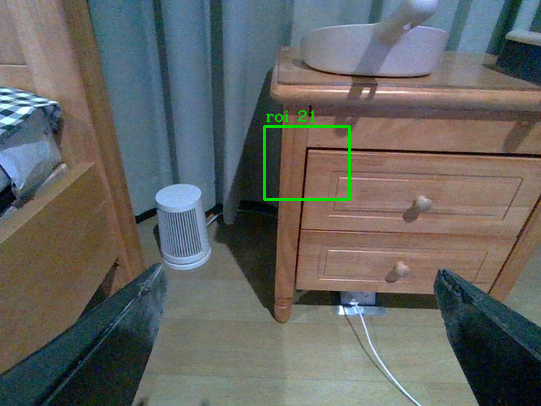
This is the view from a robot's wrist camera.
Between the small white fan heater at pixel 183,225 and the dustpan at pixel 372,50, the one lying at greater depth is the small white fan heater.
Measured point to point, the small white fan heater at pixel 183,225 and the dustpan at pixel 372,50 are 556 mm apart.
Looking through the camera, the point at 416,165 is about 507 mm away.
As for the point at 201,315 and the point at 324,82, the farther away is the point at 201,315.
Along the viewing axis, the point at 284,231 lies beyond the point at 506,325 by 494 mm.
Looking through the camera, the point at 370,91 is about 438 mm away.
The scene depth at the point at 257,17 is 737 mm.
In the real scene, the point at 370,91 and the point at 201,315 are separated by 564 mm, point to point.
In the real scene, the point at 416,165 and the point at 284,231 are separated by 232 mm, point to point.
